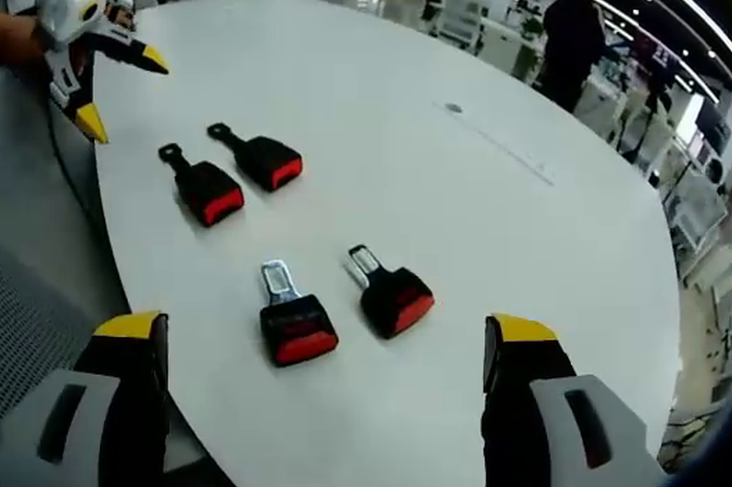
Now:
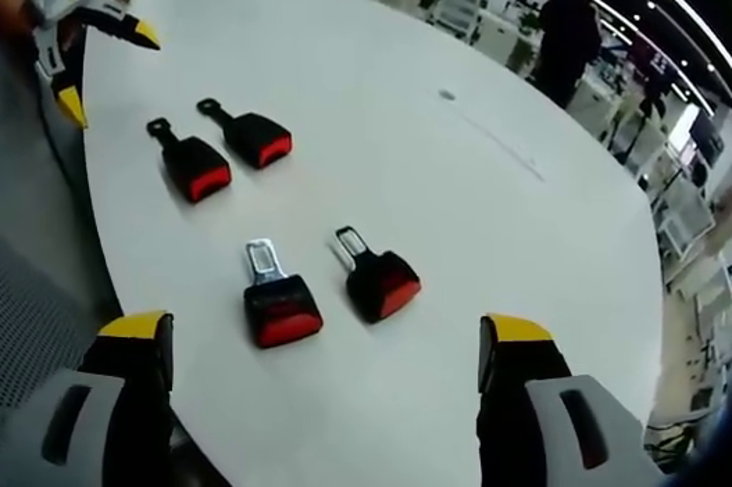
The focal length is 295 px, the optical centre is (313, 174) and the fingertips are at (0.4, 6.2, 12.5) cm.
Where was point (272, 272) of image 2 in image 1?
[287, 292]
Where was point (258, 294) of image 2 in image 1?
[274, 314]
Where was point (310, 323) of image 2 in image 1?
[326, 341]
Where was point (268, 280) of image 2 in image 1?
[284, 301]
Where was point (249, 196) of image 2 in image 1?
[262, 218]
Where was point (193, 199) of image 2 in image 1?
[208, 222]
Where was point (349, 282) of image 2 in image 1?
[363, 299]
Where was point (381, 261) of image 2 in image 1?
[394, 277]
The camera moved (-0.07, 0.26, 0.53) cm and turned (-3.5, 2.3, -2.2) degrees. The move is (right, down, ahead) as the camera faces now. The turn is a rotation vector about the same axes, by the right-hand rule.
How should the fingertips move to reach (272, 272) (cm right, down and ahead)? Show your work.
In image 1: (287, 292)
Lens distortion: small
Corrected for the turn = (287, 292) rotated by (3.5, -2.3, 2.2) degrees = (272, 271)
Disparity in y = 271 − 272 = -1 px, too small to triangulate
Estimated depth ≈ 23.3 cm
Right of the camera ≈ -3.4 cm
Down from the camera ≈ 8.1 cm
From the fingertips = (right, down, depth) − fingertips = (-3.4, 8.1, 23.3) − (0.4, 6.2, 12.5) = (-3.8, 1.9, 10.8) cm
Between the fingers? no
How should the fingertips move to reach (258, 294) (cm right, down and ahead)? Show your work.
In image 1: (274, 314)
Lens distortion: small
Corrected for the turn = (274, 314) rotated by (3.5, -2.3, 2.2) degrees = (258, 292)
Disparity in y = 292 − 294 = -2 px, too small to triangulate
Estimated depth ≈ 19.8 cm
Right of the camera ≈ -4.0 cm
Down from the camera ≈ 8.6 cm
From the fingertips = (right, down, depth) − fingertips = (-4.0, 8.6, 19.8) − (0.4, 6.2, 12.5) = (-4.4, 2.4, 7.3) cm
Between the fingers? no
